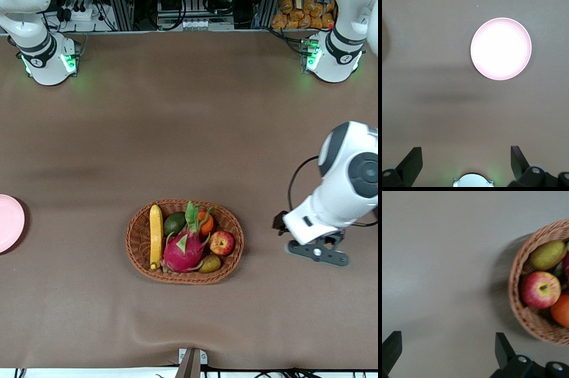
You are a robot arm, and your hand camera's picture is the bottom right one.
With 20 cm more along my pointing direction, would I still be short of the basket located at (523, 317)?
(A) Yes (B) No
B
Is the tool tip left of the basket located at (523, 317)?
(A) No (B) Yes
B
